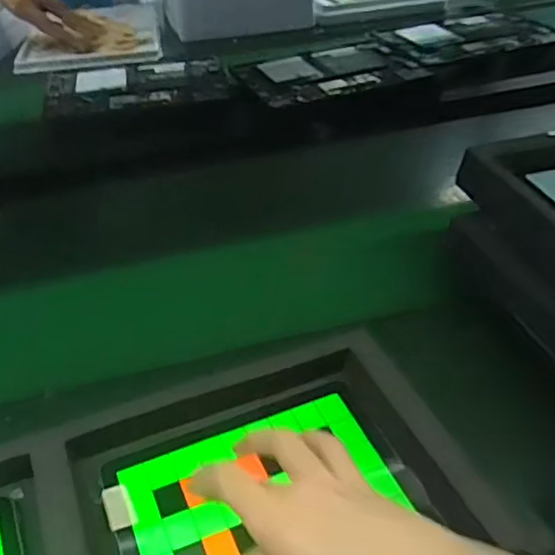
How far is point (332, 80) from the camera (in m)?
0.82
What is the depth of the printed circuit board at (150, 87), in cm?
83.2
